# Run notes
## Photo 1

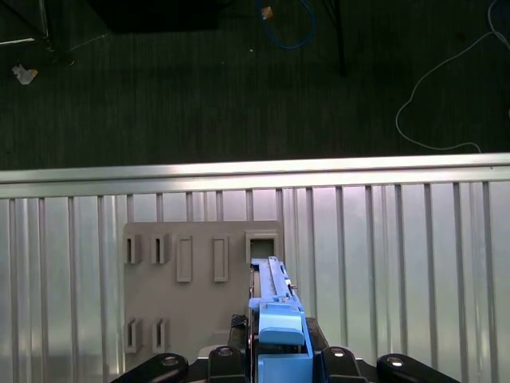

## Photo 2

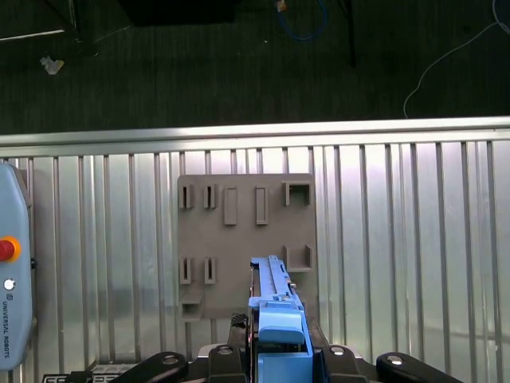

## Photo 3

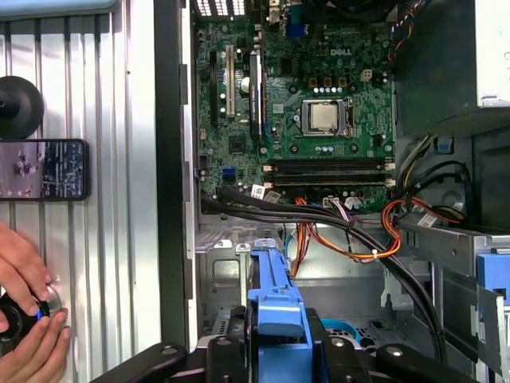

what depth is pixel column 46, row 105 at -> The camera's distance to pixel column 46, row 105 comes out to 0.41 metres.
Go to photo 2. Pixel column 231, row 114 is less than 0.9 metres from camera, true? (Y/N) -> N
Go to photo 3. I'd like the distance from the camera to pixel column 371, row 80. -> The distance from the camera to pixel column 371, row 80 is 0.39 metres.
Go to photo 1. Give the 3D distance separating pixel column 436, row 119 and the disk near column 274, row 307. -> The distance separating pixel column 436, row 119 and the disk near column 274, row 307 is roughly 1.39 metres.
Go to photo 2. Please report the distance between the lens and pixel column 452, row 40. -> Pixel column 452, row 40 sits 1.34 metres from the camera.
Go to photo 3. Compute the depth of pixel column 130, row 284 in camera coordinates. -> The distance from the camera to pixel column 130, row 284 is 0.41 metres.
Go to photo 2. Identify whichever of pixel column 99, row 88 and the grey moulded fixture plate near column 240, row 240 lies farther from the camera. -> Measured from the camera, the farther of pixel column 99, row 88 and the grey moulded fixture plate near column 240, row 240 is pixel column 99, row 88.
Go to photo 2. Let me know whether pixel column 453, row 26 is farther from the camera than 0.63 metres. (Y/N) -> Y
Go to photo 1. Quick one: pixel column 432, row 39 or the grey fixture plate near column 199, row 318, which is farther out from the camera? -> Looking at the grey fixture plate near column 199, row 318 and pixel column 432, row 39, the one further back is pixel column 432, row 39.
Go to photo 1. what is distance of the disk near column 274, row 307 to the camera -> The range from the camera to the disk near column 274, row 307 is 0.13 metres.
